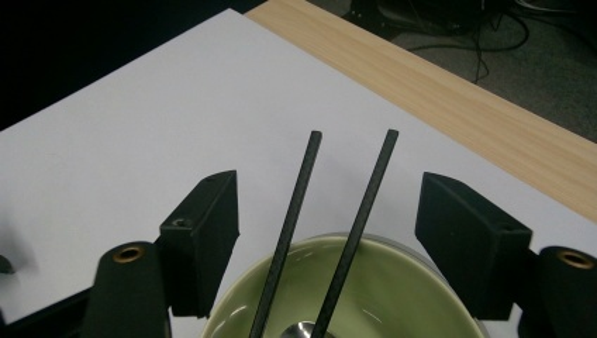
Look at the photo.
With the bowl seen at [401, 296] as zero, what's the depth of pixel [566, 144]?
A. 55 mm
B. 119 mm
=> B. 119 mm
Which one is farther, camera-wise: pixel [556, 173] or pixel [76, 111]?
A. pixel [76, 111]
B. pixel [556, 173]
=> A. pixel [76, 111]
How far is pixel [203, 116] from me, looking through this camera?
A. 953 mm
B. 303 mm
C. 171 mm
D. 537 mm
=> B. 303 mm
Which is nearest the camera out of pixel [590, 188] and pixel [214, 38]?
A. pixel [590, 188]
B. pixel [214, 38]
=> A. pixel [590, 188]
